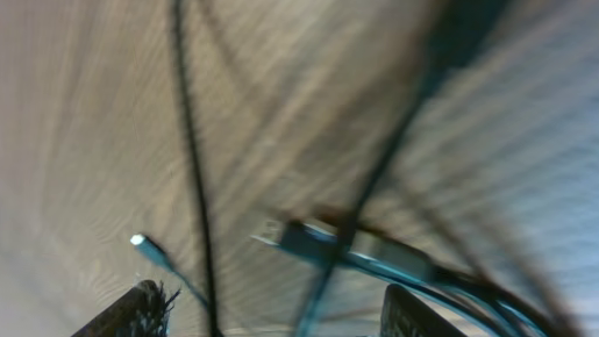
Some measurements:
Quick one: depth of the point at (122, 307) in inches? Its depth is about 2.9 inches.
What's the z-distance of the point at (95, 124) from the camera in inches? Roughly 9.3 inches.
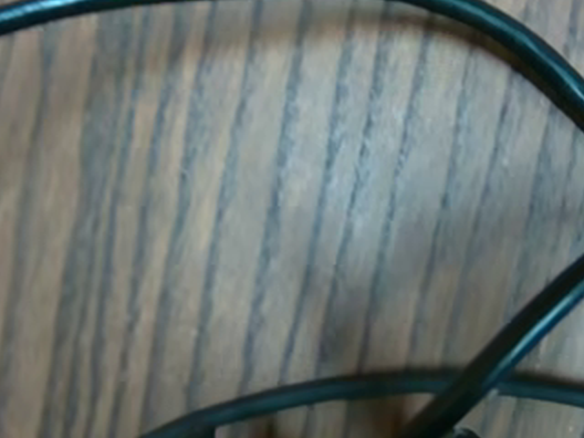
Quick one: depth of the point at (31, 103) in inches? Its depth is about 5.2 inches.
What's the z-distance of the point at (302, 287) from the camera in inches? Roughly 4.5 inches.
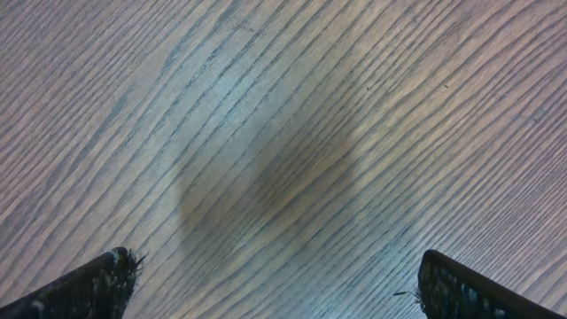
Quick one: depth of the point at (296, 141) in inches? Its depth is about 7.3 inches.
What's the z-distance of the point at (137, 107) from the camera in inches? Roughly 7.1 inches.
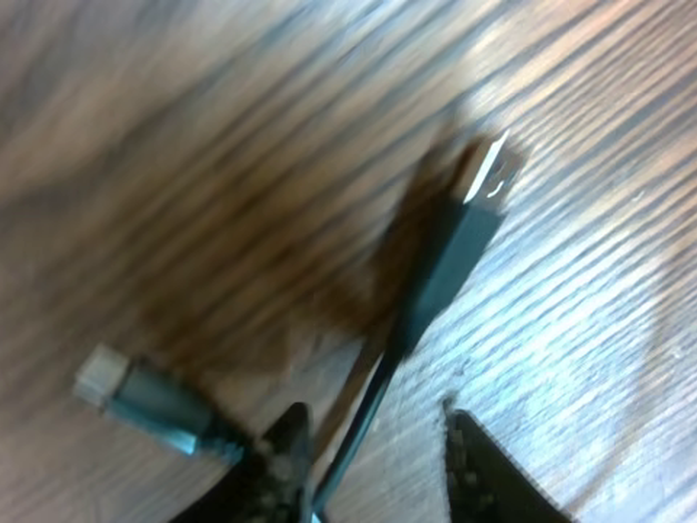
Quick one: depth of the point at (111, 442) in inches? Its depth is about 4.5 inches.
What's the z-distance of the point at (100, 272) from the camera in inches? Roughly 3.9 inches.
